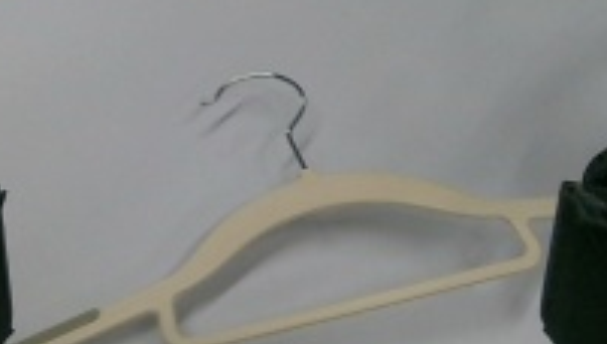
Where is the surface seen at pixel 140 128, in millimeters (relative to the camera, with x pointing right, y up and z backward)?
(-87, 23, -342)

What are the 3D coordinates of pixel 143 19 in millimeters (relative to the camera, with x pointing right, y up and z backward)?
(-103, 98, -410)

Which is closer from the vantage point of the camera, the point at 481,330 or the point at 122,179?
the point at 481,330

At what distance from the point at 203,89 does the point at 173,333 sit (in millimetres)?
155

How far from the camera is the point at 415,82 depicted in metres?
0.38

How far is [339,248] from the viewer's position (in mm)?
298

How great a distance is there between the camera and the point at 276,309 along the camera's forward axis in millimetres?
273

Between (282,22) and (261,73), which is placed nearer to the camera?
(261,73)

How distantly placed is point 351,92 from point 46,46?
0.19 meters

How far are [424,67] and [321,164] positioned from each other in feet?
0.34

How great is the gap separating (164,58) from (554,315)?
32.0 cm

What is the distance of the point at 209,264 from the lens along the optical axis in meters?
0.29

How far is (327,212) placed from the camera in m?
0.31

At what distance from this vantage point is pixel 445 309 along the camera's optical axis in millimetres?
281

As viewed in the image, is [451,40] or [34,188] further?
[451,40]

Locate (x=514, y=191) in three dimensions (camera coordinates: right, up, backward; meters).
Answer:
(0.099, -0.009, -0.330)

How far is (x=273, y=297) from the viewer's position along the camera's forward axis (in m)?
0.28

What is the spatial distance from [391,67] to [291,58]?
5.8cm

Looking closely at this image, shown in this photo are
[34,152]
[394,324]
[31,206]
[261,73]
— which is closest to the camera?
[394,324]

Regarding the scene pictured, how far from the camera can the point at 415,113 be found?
365 mm

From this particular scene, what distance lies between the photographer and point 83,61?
37.8cm

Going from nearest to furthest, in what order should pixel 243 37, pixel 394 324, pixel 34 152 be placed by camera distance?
pixel 394 324
pixel 34 152
pixel 243 37

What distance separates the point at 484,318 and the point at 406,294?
0.03 metres
